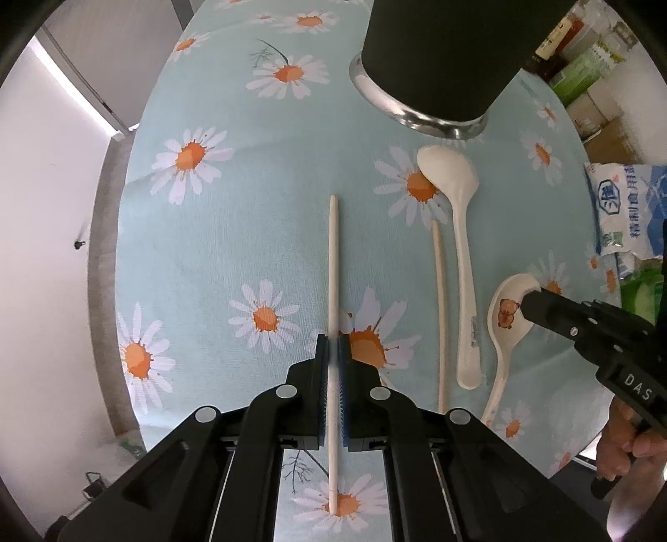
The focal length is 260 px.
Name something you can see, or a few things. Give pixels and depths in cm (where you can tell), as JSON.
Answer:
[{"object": "long white spoon", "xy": [460, 250], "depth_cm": 13.8}, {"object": "blue-and-white bag", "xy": [626, 208]}, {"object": "cream chopstick", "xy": [333, 259], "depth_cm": 13.5}]

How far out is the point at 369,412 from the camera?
0.245 feet

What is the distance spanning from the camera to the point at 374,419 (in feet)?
0.237

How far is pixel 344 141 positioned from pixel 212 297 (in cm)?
12.0

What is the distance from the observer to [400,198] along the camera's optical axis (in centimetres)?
14.2

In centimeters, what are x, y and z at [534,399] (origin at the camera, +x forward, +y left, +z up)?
(13.5, -15.1, -9.1)

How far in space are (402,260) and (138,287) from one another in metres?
0.159

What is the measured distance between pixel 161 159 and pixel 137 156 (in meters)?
0.028

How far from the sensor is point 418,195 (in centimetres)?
14.4

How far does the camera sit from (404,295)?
136mm

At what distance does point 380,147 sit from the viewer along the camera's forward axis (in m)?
0.146

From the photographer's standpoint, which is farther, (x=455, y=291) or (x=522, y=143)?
(x=522, y=143)

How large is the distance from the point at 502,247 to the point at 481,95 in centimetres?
10.4

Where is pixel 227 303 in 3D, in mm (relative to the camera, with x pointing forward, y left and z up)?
(128, 57, -13)

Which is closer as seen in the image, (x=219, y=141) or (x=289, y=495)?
(x=289, y=495)

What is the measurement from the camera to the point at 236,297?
0.129 metres

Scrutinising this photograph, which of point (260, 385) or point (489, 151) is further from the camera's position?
point (489, 151)

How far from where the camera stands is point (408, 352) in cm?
13.2
